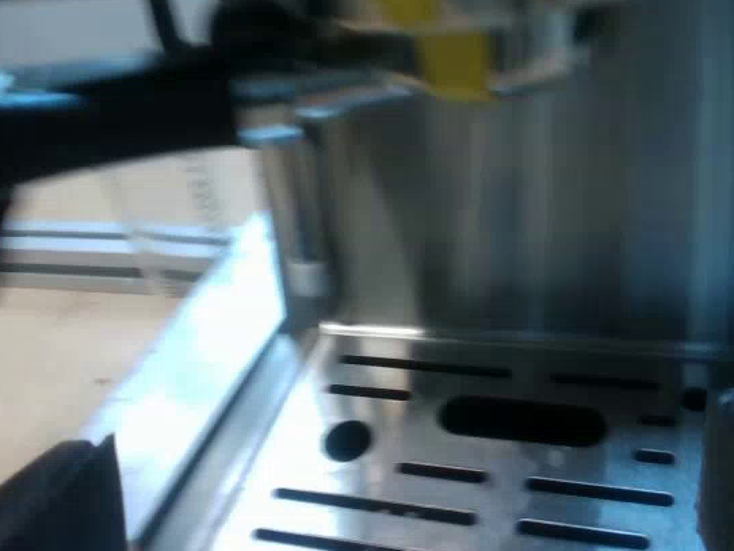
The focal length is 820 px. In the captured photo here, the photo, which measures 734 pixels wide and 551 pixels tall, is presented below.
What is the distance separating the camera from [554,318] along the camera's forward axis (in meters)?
0.296

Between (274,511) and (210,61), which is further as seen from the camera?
(274,511)

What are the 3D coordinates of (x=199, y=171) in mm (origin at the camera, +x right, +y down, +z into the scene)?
(-76, -48, 382)

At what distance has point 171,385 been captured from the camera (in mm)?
330

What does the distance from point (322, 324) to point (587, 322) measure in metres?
0.104

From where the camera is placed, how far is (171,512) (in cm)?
27.8

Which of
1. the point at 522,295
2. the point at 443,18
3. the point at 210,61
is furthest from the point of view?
the point at 522,295

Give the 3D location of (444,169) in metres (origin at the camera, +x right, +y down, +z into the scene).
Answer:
(0.026, -0.035, 0.274)

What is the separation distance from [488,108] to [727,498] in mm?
178

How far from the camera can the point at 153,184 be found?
37.1 cm

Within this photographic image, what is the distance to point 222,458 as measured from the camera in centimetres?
28.8

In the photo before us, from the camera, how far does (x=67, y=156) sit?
0.612 ft

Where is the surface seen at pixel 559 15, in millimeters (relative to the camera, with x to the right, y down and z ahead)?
(39, -53, 170)

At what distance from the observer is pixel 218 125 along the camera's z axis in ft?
0.628

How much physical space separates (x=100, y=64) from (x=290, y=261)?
0.452 ft

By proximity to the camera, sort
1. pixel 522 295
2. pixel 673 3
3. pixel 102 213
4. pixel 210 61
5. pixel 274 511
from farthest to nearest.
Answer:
pixel 102 213, pixel 522 295, pixel 274 511, pixel 673 3, pixel 210 61

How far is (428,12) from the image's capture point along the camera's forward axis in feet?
0.508

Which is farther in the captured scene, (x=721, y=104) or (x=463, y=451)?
(x=463, y=451)

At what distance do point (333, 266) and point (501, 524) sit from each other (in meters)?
0.117

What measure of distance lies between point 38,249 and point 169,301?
12.7 cm

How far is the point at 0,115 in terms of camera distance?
0.178 metres

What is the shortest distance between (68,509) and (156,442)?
224mm

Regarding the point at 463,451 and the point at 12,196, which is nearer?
the point at 12,196
